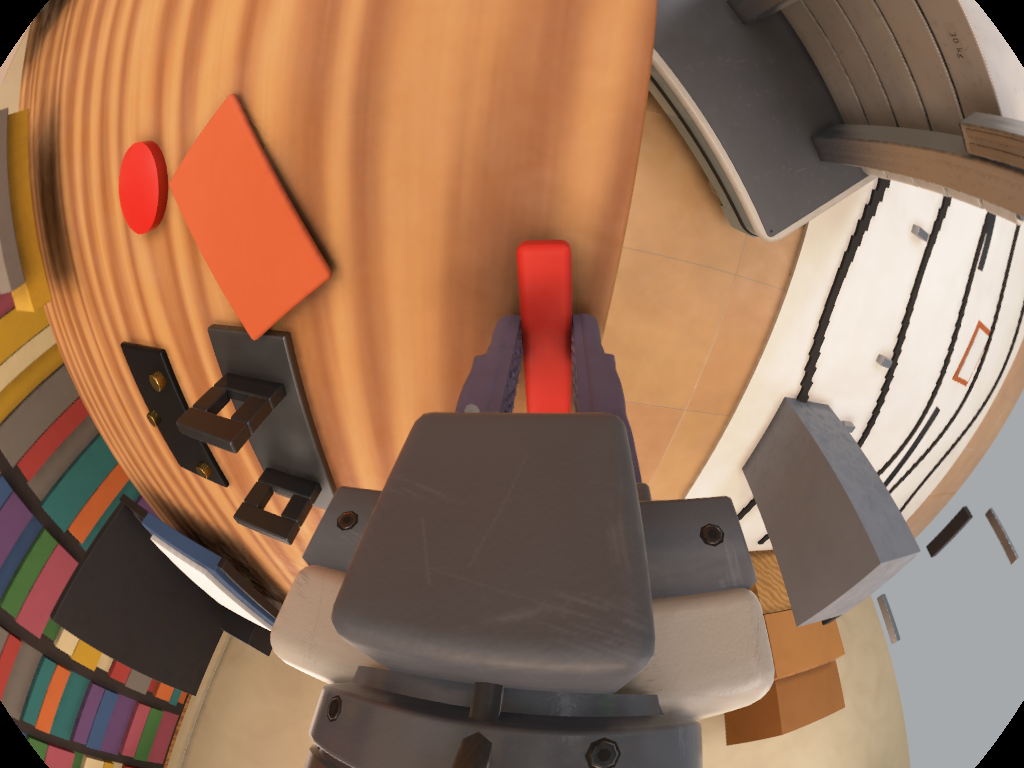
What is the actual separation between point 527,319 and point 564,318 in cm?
1.6

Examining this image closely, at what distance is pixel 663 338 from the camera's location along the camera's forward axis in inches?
36.66

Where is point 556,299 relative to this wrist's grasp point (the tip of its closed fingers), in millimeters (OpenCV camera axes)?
(2, -10, -22)

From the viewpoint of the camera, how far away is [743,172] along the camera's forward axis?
485 mm

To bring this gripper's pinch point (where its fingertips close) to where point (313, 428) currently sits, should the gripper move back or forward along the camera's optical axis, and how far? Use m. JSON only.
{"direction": "forward", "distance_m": 0.066}

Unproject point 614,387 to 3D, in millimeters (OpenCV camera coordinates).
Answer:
(32, 1, 109)

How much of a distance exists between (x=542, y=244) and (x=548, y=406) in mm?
77

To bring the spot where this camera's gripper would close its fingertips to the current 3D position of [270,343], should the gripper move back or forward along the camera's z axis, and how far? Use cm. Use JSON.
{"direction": "forward", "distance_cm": 2.3}

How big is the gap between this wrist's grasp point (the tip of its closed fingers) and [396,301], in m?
0.08

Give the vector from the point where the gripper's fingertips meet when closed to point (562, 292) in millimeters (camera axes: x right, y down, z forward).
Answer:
(4, -12, -24)

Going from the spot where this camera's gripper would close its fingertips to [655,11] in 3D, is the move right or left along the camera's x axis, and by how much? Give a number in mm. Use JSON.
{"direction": "right", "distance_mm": 43}

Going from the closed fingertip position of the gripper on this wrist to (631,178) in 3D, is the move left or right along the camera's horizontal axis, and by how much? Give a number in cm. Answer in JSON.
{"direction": "right", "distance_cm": 3.4}

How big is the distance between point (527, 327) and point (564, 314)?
17mm

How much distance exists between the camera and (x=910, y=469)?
106.4 cm

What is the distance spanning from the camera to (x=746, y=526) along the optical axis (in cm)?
135.5

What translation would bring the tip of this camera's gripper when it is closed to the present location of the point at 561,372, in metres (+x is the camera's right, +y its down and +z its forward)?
(0.006, 0.019, -0.003)

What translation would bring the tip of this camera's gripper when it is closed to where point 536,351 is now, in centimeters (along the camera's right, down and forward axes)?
(-0.6, 1.0, -0.8)

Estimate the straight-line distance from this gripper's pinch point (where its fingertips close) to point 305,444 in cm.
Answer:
19.7

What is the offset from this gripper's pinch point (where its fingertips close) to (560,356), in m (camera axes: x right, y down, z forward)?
(0.005, 0.013, -0.008)

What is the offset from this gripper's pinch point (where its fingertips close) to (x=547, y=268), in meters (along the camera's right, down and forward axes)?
(-0.003, -0.021, -0.029)
